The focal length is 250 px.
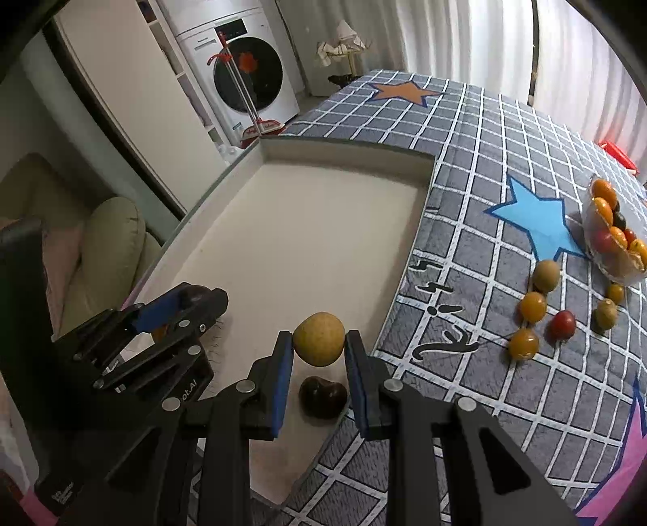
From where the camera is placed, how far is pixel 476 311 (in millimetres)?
150

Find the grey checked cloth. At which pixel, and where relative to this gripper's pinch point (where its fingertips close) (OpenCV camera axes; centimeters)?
[477,134], offset (21.8, -23.0, 11.6)

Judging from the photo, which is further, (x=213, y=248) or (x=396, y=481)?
(x=213, y=248)

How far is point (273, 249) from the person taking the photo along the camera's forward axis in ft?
0.70

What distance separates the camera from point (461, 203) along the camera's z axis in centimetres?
19.6

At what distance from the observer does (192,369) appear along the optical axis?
0.313 feet

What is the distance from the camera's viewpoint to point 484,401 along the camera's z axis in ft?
0.39

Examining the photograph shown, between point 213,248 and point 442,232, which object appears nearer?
point 442,232

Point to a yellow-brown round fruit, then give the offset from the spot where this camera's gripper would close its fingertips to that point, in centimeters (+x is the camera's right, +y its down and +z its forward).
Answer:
(318, 339), offset (0.0, -0.9, -2.1)

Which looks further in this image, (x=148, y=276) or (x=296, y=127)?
(x=296, y=127)

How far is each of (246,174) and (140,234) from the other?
417 millimetres

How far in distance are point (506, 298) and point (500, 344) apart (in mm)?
36

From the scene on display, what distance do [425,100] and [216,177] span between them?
2.807ft

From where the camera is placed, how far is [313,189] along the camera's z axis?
241 millimetres

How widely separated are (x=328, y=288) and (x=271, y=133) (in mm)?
1181

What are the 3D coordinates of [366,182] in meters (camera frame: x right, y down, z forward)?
(0.049, -0.093, 0.230)

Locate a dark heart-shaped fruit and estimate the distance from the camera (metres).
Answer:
(322, 395), 0.128 metres

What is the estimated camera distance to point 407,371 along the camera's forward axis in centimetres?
14.3

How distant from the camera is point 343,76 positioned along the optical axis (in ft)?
3.90

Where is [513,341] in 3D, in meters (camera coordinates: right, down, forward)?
(0.130, 0.043, 0.123)
